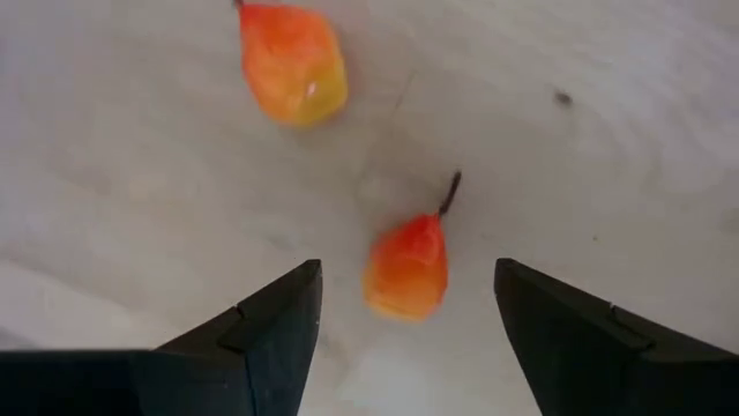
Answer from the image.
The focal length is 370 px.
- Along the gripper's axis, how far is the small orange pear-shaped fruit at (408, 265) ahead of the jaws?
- 12 millimetres in the pointing direction.
